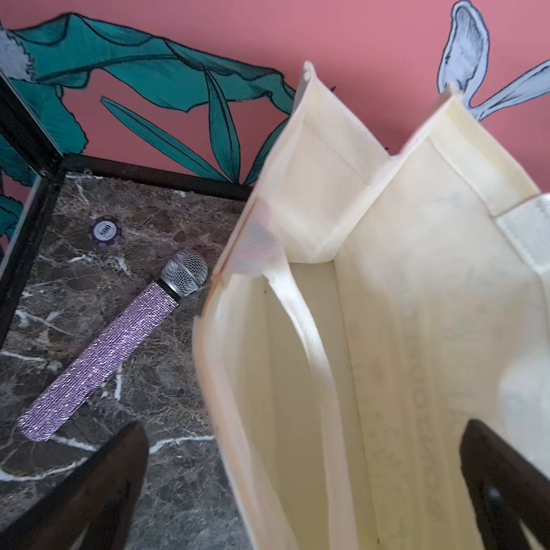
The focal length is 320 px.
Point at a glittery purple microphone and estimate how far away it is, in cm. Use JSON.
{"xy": [185, 273], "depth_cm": 38.6}
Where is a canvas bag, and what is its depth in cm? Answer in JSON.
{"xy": [397, 251], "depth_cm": 27.4}
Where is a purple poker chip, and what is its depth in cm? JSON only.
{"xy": [106, 230], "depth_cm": 42.8}
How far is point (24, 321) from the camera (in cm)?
37.8
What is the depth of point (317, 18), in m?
0.286
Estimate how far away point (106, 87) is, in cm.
36.4
